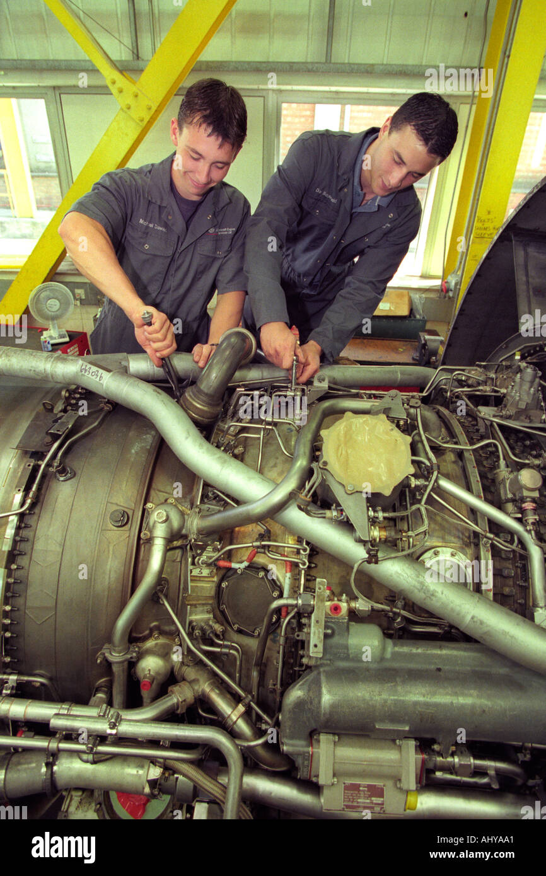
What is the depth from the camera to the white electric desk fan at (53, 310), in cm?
331.8
